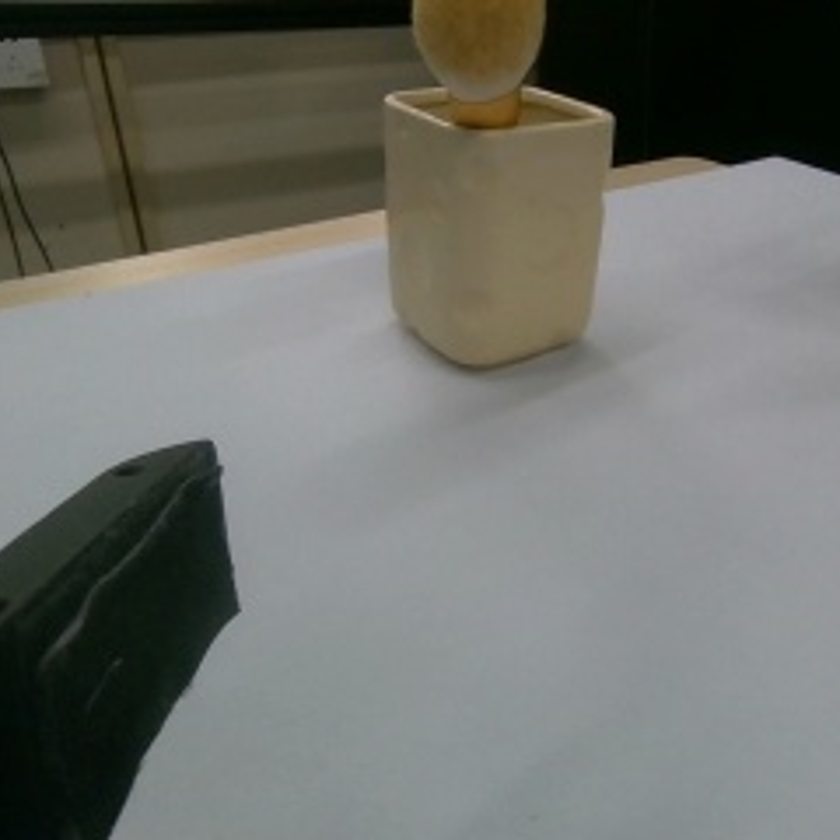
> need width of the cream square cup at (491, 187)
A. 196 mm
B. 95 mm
B.
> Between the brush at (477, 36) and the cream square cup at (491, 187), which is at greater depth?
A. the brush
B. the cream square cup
B.
